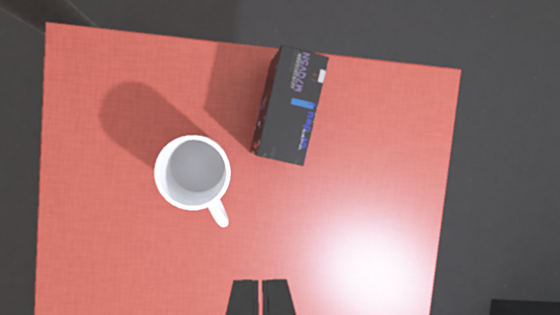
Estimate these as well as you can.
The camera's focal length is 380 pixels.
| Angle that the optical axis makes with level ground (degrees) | 80° |
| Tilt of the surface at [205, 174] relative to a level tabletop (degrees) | 0° |
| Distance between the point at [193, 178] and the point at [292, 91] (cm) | 17.6 centimeters |
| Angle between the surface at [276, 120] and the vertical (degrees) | 90° |
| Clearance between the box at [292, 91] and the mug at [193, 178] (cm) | 3.2 centimeters |
